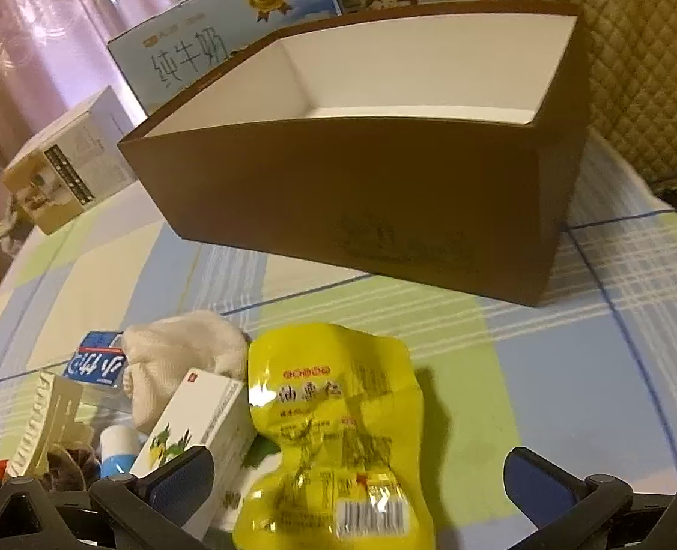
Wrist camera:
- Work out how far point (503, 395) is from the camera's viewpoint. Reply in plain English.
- Depth: 21.2 centimeters.
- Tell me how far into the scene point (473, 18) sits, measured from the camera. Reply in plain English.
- Somewhere near 35.3 centimeters.
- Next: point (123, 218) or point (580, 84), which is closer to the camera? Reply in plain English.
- It looks like point (580, 84) is nearer.
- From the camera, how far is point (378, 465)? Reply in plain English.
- It's 17.2 centimeters away.
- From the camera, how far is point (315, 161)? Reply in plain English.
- Looks like 24.8 centimeters.
